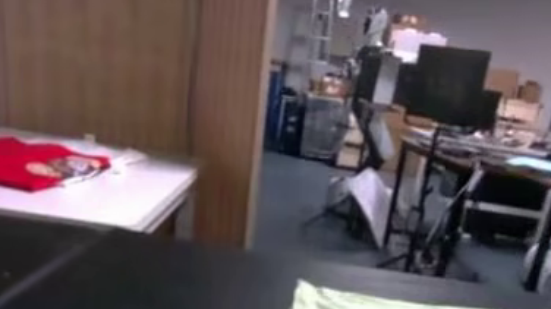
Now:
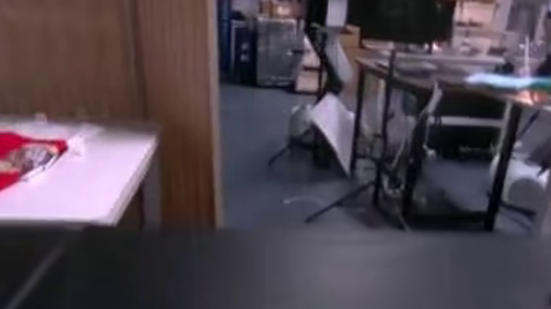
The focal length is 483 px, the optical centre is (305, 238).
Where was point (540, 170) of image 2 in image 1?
out of view
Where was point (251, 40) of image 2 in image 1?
[299, 114]
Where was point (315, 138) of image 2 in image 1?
[351, 208]
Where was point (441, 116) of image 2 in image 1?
[479, 201]
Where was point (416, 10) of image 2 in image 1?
[463, 94]
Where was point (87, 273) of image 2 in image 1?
[105, 268]
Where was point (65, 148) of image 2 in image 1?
[107, 165]
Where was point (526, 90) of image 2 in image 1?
out of view
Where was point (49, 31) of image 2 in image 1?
[113, 67]
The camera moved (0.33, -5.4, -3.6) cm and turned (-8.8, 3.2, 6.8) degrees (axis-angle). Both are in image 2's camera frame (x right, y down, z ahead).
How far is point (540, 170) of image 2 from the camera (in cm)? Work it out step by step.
Same point in image 1: out of view, so can't triangulate
Depth by eye ≈ 277.6 cm
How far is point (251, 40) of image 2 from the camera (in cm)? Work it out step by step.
Same point in image 1: (299, 114)
Lens distortion: small
With the camera's turn undone = (299, 114) rotated by (8.8, -3.2, -6.8) degrees = (251, 34)
Disparity in y = 34 - 40 = -6 px, too small to triangulate
Depth by eye ≈ 625.7 cm
